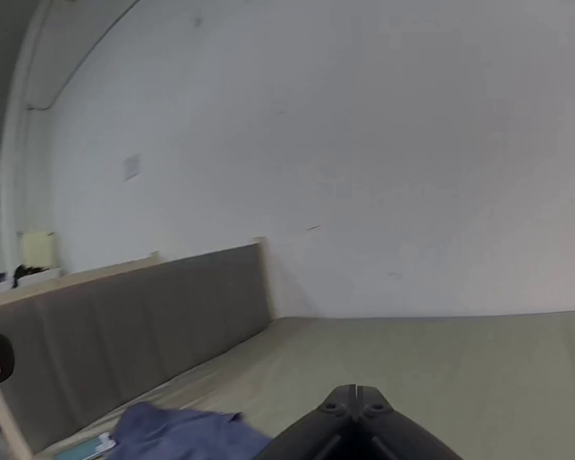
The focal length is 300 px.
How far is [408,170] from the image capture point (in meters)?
1.035

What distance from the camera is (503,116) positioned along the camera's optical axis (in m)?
0.832

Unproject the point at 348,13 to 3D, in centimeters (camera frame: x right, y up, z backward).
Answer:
(21.6, 99.0, -110.9)

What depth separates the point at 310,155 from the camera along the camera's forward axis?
1239 mm

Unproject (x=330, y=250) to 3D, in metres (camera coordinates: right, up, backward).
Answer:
(0.179, -0.086, -1.222)

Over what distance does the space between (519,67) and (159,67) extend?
2061 mm

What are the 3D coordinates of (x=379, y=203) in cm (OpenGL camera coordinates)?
(35.0, 10.7, -110.2)

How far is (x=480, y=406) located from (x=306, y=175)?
1.055 metres

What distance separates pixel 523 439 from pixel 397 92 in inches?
45.99

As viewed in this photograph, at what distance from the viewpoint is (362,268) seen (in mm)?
1155

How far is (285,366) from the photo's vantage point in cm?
81.2

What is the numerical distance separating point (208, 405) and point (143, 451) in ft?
0.701

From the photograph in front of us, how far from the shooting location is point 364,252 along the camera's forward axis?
1146 mm

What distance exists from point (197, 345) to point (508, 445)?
92.4 centimetres

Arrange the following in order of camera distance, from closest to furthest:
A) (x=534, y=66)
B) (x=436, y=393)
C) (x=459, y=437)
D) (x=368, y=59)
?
(x=459, y=437) < (x=436, y=393) < (x=534, y=66) < (x=368, y=59)

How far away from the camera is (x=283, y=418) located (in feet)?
1.808

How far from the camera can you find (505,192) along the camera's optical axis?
0.850 meters

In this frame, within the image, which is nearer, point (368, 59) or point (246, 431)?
point (246, 431)

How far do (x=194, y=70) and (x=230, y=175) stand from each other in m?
0.749

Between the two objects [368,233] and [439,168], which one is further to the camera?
[368,233]

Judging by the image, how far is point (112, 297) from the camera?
72.8cm

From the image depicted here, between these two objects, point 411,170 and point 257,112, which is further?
point 257,112

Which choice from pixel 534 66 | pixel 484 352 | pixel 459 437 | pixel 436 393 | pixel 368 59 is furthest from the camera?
pixel 368 59
